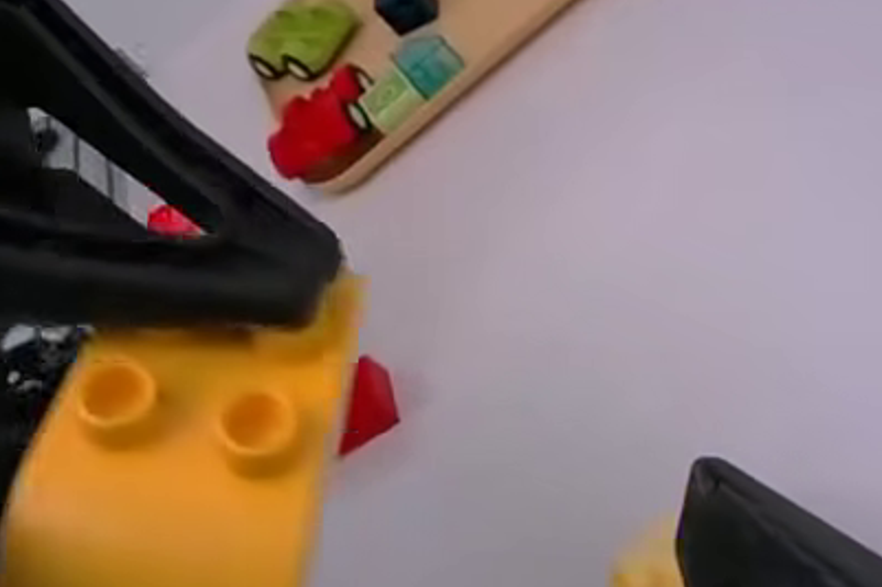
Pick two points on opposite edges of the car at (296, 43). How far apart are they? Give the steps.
Actual span ≈ 8.4 cm
Endpoints: (262, 78), (340, 0)
Span in pixels = √((340 − 262)² + (78 − 0)²) = 110 px
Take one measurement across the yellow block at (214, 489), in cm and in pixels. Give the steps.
Actual span ≈ 3.2 cm
Endpoints: (31, 448), (317, 512)
Span in pixels = √((317 − 31)² + (512 − 448)²) = 293 px
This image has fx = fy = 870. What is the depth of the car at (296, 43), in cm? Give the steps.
Depth = focal length × actual span / span in pixels = 870 × 8.4 / 110 = 66.4 cm
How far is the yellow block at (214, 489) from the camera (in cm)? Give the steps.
Depth = focal length × actual span / span in pixels = 870 × 3.2 / 293 = 9.5 cm
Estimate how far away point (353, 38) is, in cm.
63.4
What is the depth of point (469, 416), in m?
0.38
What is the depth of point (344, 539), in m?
0.38
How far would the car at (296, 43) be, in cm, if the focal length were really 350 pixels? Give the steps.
Depth = focal length × actual span / span in pixels = 350 × 8.4 / 110 = 26.7 cm
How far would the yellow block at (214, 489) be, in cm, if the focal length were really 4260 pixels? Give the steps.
Depth = focal length × actual span / span in pixels = 4260 × 3.2 / 293 = 46.5 cm
